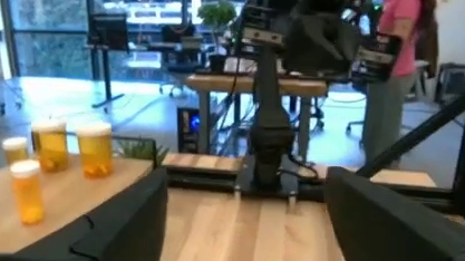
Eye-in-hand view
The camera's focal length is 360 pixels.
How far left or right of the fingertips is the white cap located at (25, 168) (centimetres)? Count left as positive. +19.7
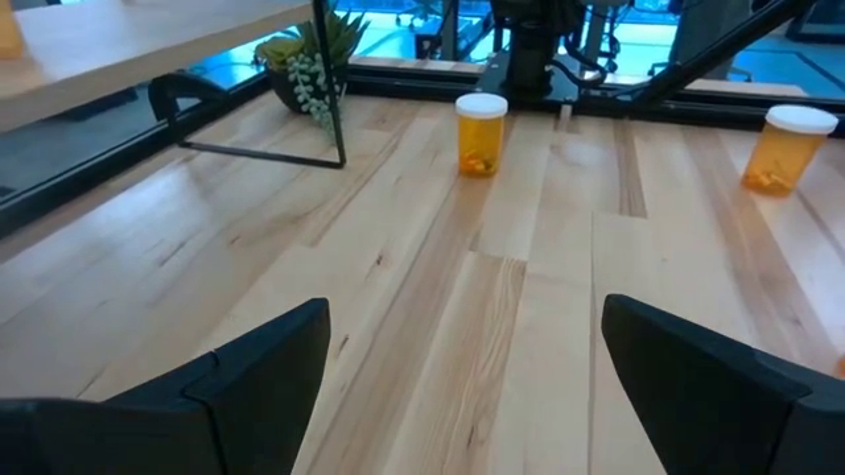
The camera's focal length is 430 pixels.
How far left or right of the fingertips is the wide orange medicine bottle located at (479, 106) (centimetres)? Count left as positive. -3.5
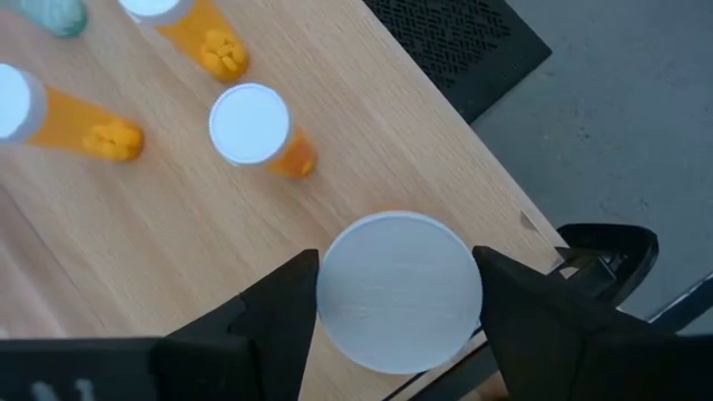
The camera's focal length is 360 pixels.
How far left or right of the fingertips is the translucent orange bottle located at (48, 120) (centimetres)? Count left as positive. +12.3
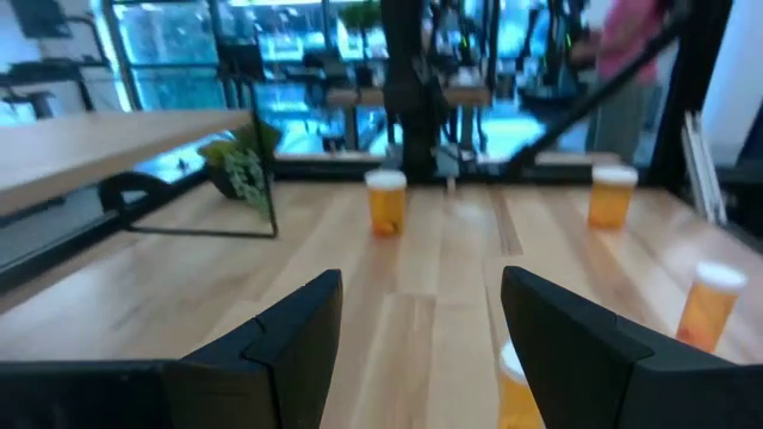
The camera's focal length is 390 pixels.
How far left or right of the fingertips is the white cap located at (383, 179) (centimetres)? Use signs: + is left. +1.4
